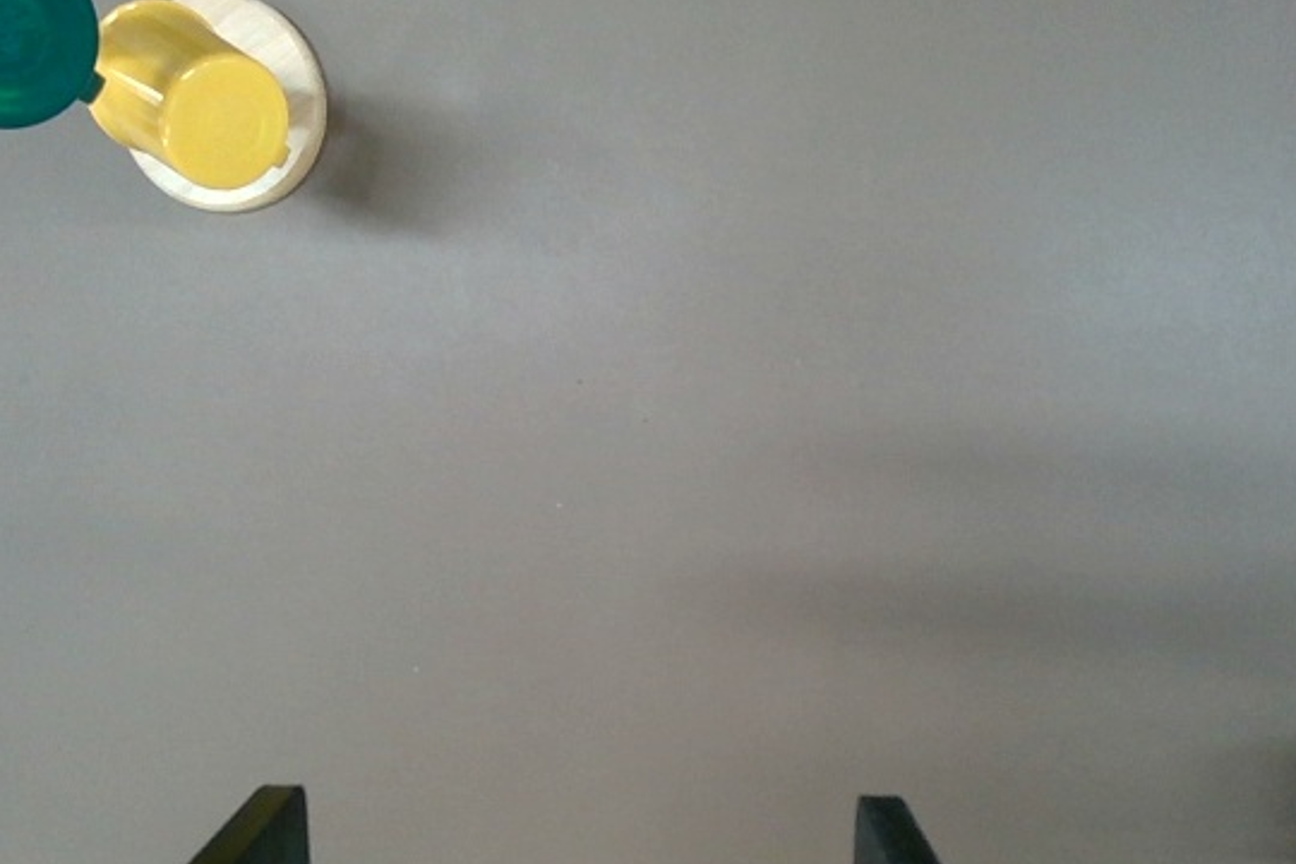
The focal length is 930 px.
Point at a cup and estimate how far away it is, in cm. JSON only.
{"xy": [193, 102], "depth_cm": 42.8}
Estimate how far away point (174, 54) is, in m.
0.43
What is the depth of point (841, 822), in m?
0.64
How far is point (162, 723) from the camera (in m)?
0.66
